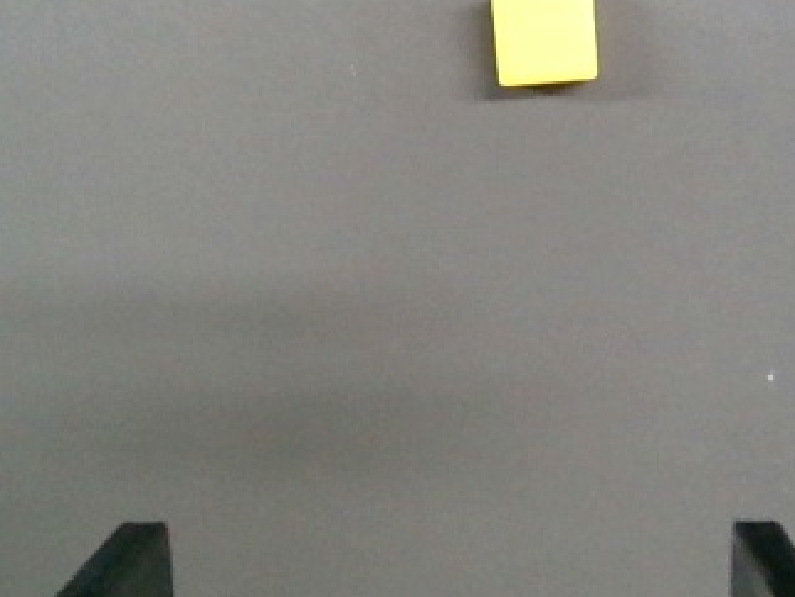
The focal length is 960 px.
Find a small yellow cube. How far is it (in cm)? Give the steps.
Pixel: (546, 30)
Edges: (496, 37), (597, 29)
Size in pixels = sqrt((597 - 496)**2 + (37 - 29)**2) = 101 px
True size ~ 5.1 cm
Distance = focal length * true size / size in pixels = 960 * 5.1 / 101 = 48.5 cm
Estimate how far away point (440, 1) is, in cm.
52.6
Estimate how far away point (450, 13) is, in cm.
52.6
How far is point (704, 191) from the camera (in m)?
0.536
